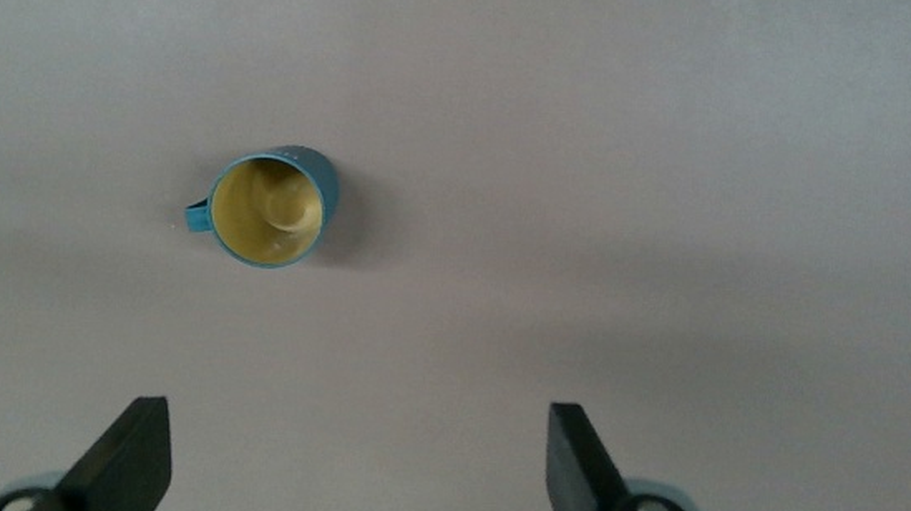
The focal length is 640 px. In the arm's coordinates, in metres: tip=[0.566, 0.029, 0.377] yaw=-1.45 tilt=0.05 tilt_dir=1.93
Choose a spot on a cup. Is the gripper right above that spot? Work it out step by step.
Cup: pixel (267, 209)
Where the gripper would land: (411, 193)
Error right in the image ≈ -0.123 m
Error up in the image ≈ -0.014 m
Image right, in the arm's axes = (cos(yaw), sin(yaw)) = (cos(-1.45), sin(-1.45)) = (0.121, -0.993)
Image up, in the arm's axes = (-sin(yaw), cos(yaw)) = (0.993, 0.121)
Move = error right × image right + error up × image up = -0.123 × (0.121, -0.993) + (-0.014) × (0.993, 0.121) = (-0.029, 0.120) m
Goal = tip + move = (0.566, 0.029) + (-0.029, 0.120) = (0.537, 0.149) m
Distance to move = √((-0.029)² + 0.120²) = 0.123 m
Lined up (within 0.02 m)? 0.123 ≥ 0.02, so no
